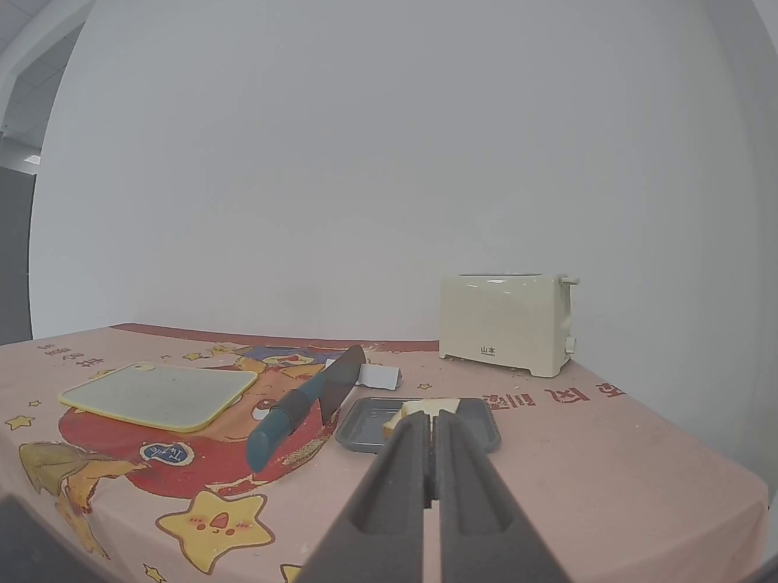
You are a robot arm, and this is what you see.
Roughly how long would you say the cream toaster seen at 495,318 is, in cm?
23.3 cm
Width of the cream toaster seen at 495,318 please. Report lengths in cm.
15.4 cm
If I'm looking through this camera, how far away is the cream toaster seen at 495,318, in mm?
502 mm
